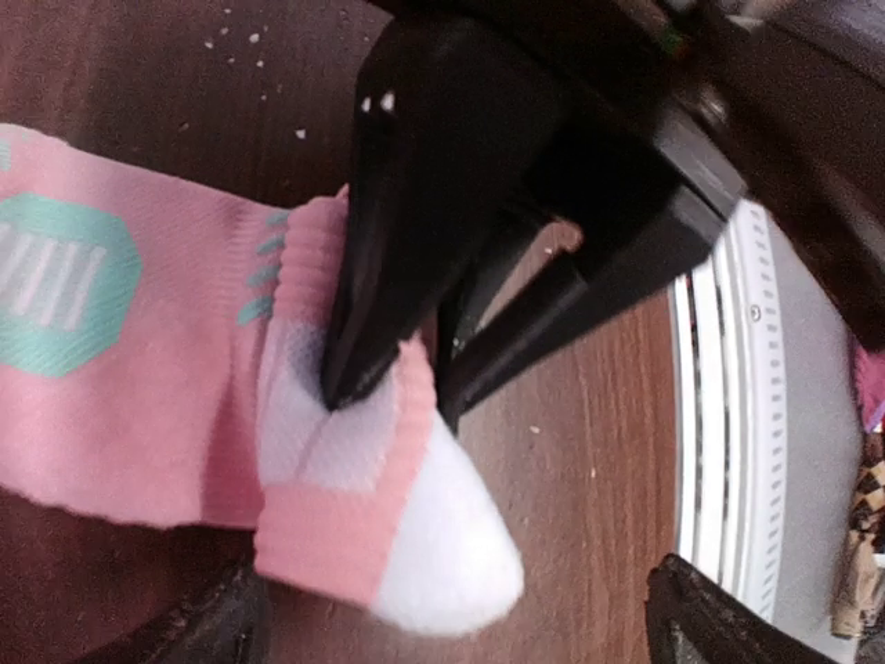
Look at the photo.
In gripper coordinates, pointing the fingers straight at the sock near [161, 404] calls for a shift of 69 millimeters to the left and 36 millimeters up.
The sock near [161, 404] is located 79 millimeters from the end effector's fingertips.
